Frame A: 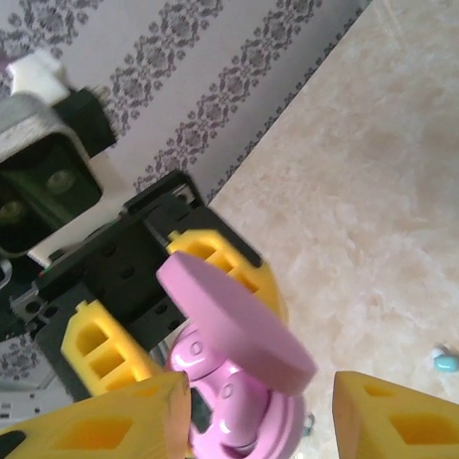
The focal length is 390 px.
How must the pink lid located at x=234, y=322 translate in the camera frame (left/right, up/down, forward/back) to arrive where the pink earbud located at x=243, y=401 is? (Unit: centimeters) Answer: 0.1 right, then 2.8 down, then 2.2 forward
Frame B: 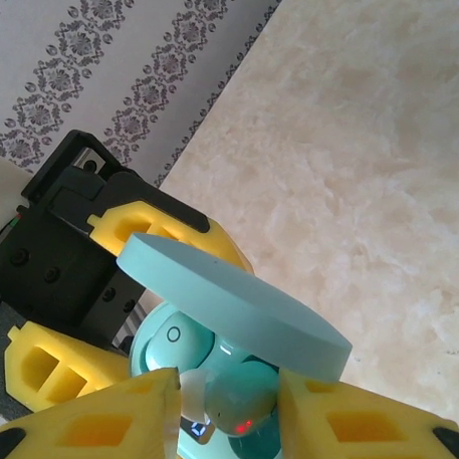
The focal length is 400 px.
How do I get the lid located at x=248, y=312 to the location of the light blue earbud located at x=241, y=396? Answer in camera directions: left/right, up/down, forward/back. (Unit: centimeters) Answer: 0.1 left, then 2.2 down, then 1.1 forward
